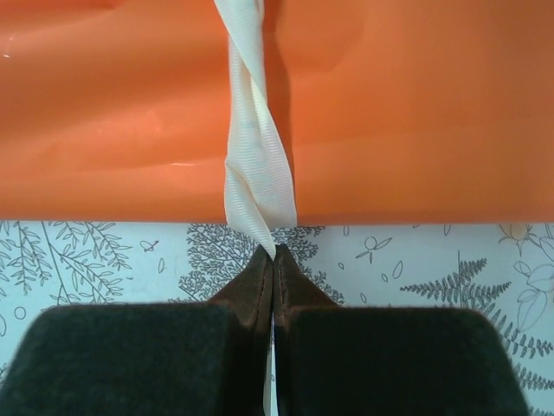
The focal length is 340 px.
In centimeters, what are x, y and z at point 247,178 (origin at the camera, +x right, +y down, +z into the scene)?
(-1.2, -1.1, 13.1)

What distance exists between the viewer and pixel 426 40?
14.0 centimetres

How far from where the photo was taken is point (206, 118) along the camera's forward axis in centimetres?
14.1

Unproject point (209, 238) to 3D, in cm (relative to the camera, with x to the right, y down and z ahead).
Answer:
(-3.5, 1.6, 17.4)

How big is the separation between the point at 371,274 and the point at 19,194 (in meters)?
0.170

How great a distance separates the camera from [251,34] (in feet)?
0.403

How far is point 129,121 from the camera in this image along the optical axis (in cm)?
14.2

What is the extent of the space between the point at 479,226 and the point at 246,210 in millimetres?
131

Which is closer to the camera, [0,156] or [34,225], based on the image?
[0,156]

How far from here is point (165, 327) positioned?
0.033 m

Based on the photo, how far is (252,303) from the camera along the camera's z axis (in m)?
0.081

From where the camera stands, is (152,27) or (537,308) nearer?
(152,27)

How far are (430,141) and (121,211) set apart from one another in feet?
0.451

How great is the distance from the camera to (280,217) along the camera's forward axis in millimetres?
138

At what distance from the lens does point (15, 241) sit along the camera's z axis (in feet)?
0.552

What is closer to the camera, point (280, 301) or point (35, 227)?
point (280, 301)

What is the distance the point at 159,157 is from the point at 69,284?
0.087 m
